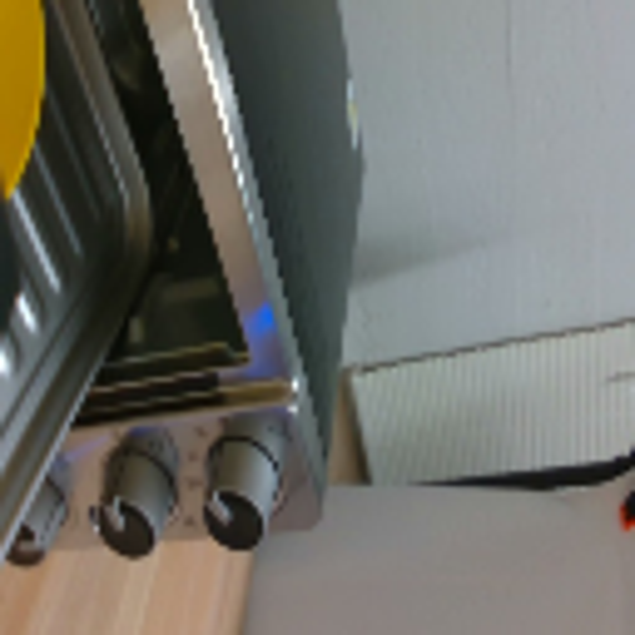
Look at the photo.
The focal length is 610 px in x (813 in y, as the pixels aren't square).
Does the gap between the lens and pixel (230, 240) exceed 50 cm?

no

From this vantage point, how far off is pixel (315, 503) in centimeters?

31.6 cm

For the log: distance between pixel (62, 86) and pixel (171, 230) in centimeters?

8.5 cm

